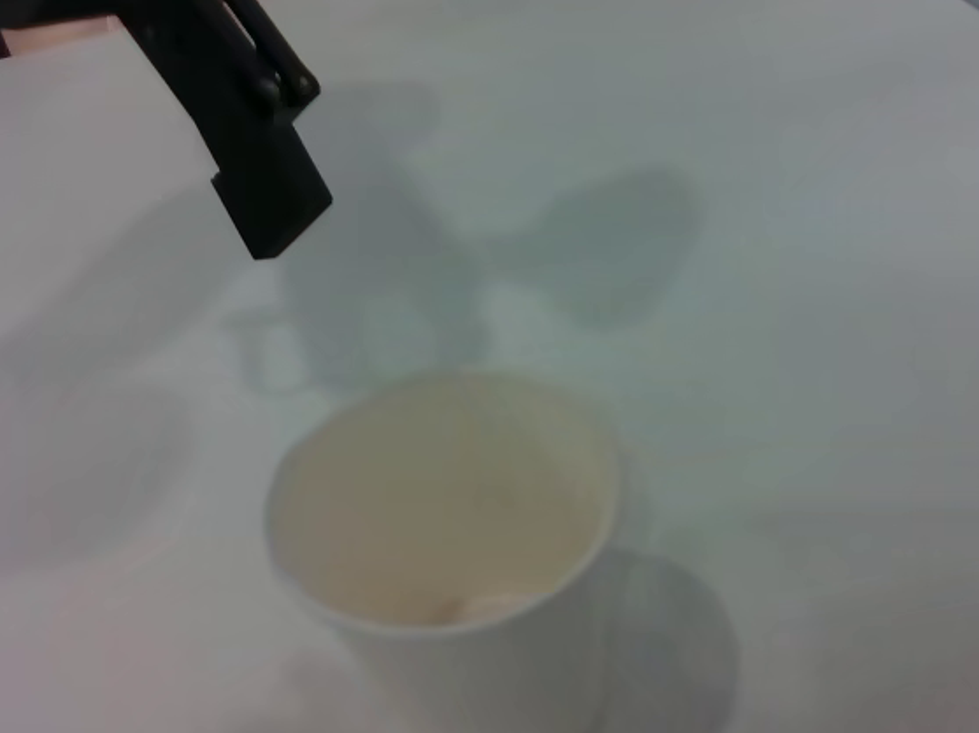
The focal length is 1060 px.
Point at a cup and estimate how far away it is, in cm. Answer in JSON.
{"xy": [443, 518], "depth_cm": 26.6}
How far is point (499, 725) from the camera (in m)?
0.23
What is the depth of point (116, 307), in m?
0.42
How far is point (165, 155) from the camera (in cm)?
49.4
